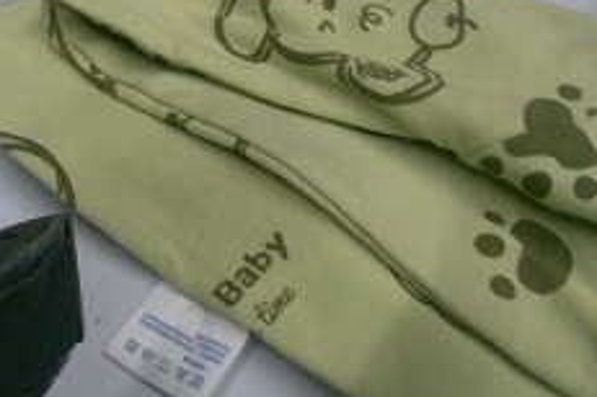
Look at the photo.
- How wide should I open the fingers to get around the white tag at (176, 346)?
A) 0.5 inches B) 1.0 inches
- B
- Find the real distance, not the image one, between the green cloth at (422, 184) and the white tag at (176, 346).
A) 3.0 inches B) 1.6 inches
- A
